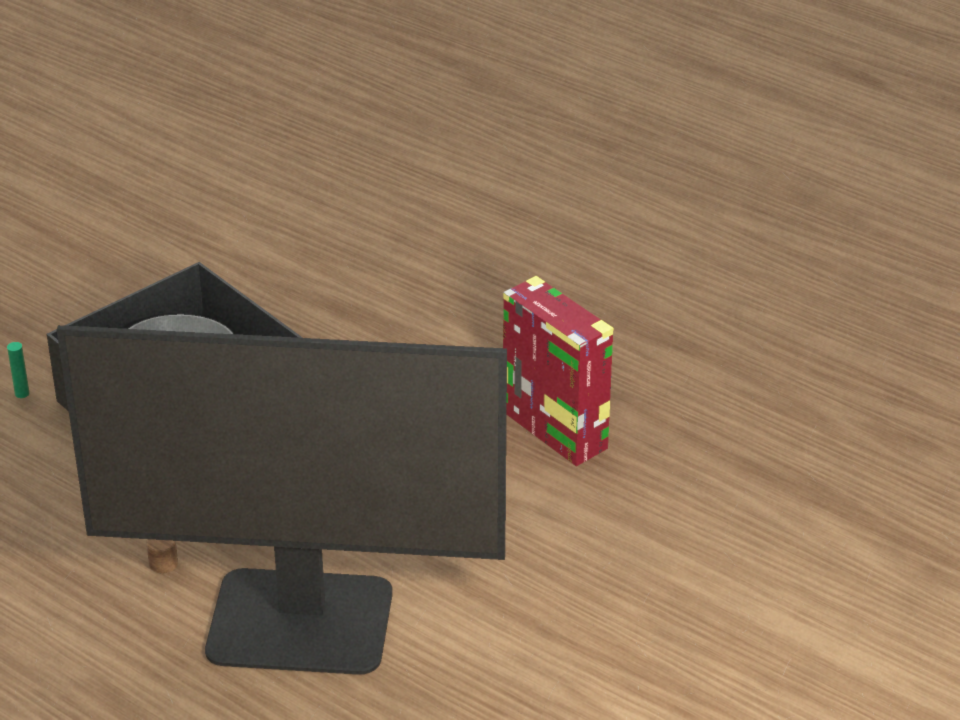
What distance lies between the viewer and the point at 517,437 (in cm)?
310.4

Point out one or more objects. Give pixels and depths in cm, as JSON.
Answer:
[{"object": "monitor", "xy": [291, 470], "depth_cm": 265.5}, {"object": "box", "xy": [557, 369], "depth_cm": 299.1}]

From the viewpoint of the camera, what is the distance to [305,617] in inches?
110.63

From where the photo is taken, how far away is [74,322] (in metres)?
3.12

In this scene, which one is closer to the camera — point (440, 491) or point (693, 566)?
point (440, 491)

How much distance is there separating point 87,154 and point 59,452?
2.499ft

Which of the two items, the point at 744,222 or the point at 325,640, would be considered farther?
the point at 744,222

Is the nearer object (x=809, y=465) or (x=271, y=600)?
(x=271, y=600)

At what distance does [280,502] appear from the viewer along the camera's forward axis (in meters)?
2.69

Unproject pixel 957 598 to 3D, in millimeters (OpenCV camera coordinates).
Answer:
(609, 304, 2850)

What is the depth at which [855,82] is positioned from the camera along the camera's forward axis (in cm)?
385.7

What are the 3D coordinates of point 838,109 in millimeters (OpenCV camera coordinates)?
(607, -424, 3787)

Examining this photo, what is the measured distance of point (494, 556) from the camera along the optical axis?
2.71 metres

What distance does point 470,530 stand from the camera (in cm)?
268.9

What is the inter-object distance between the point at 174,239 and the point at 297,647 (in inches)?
36.77

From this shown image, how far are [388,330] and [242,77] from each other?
2.552ft

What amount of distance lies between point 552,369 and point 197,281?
575mm

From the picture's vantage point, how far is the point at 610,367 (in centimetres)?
299.4
